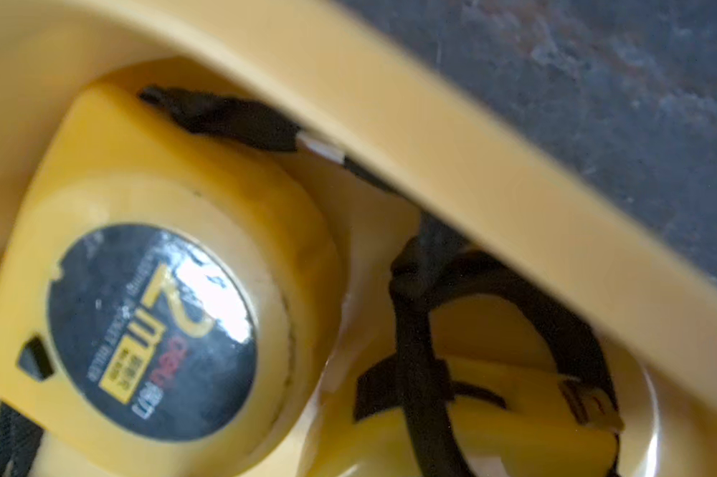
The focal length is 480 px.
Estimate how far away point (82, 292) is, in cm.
7.4
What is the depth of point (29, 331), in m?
0.08
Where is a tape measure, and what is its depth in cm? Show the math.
Location: (161, 321)
Opposite edges: (14, 228), (318, 376)
Span in pixels = √((318 - 14)² + (376 - 228)²) = 338 px
Physical span ≈ 5.1 cm
Depth = focal length × physical span / span in pixels = 480 × 5.1 / 338 = 7.2 cm
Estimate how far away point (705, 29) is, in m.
0.09
